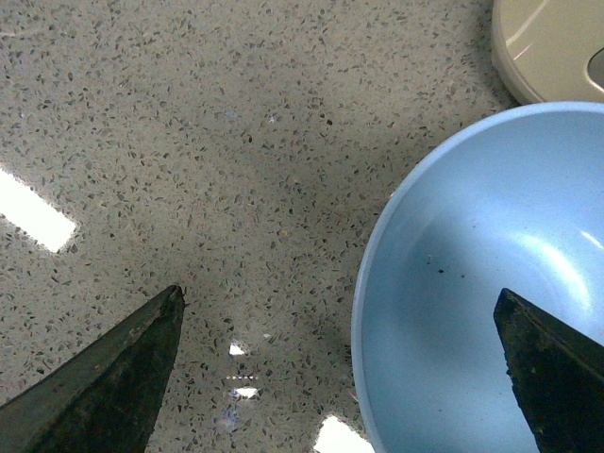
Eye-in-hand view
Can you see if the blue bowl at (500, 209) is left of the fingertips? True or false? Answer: false
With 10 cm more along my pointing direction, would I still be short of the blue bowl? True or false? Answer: false
